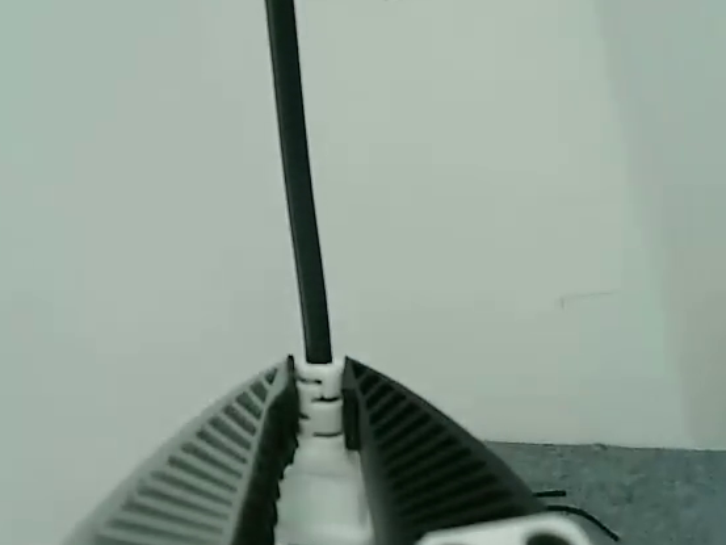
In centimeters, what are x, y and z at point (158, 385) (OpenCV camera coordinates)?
(-19.0, 10.5, 55.2)

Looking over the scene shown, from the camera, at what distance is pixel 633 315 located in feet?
1.91

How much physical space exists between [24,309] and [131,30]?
0.26 m

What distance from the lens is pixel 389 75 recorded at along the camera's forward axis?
1.911ft

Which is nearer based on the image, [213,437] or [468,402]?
[213,437]

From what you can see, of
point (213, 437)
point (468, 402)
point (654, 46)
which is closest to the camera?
point (213, 437)

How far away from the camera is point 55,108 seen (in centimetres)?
50.3

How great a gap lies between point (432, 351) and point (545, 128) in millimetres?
276

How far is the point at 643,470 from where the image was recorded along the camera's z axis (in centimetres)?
56.6

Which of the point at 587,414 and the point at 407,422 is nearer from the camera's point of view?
the point at 407,422

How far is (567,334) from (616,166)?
0.581ft

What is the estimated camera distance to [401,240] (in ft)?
2.10

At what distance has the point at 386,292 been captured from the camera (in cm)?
66.5

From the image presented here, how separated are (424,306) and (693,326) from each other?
0.27m

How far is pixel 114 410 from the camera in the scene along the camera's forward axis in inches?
20.66

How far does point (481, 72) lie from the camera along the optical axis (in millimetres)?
557

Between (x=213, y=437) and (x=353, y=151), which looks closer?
(x=213, y=437)

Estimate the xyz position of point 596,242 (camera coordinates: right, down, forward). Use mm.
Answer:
(227, -29, 575)

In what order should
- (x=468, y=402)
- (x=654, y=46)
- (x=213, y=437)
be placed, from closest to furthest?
1. (x=213, y=437)
2. (x=654, y=46)
3. (x=468, y=402)

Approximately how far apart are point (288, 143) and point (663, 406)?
59.7cm

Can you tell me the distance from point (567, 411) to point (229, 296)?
38.2 centimetres

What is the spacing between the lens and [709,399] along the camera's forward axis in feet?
1.91

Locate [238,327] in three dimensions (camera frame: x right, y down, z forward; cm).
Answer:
(-12.8, 5.7, 61.0)
